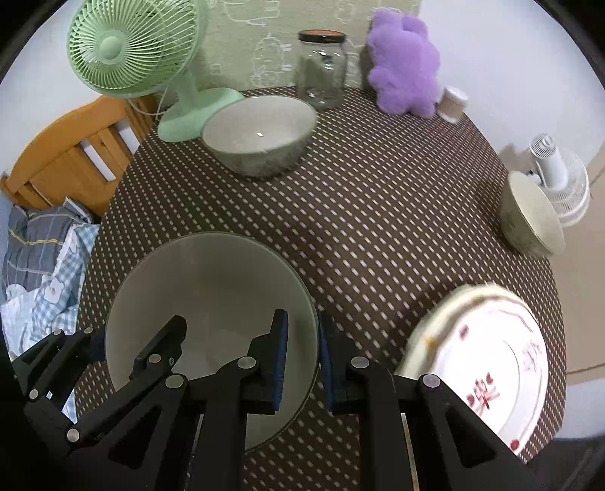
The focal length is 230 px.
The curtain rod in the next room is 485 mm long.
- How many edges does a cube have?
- 12 edges
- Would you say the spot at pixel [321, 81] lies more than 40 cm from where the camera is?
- No.
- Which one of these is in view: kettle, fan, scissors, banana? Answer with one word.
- Fan
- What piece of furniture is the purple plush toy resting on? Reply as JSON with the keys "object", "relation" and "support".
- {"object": "purple plush toy", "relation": "on", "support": "table"}
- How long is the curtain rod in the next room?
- 485 mm
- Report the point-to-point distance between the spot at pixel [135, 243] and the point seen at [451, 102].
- The distance is about 57.1 cm.
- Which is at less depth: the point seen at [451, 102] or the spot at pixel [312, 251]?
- Pretty sure it's the spot at pixel [312, 251].
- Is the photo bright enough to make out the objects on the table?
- Yes, the scene is lit well enough to see the objects on the table clearly.
